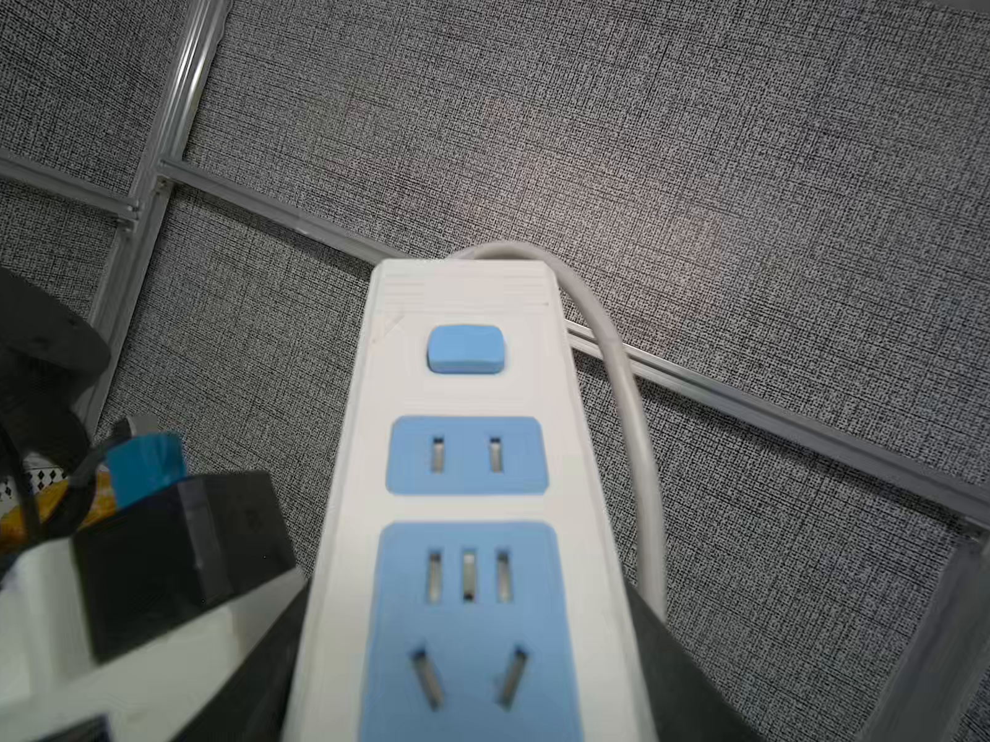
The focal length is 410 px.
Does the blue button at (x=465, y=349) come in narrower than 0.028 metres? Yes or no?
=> yes
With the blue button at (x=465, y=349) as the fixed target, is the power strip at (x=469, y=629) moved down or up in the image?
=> up
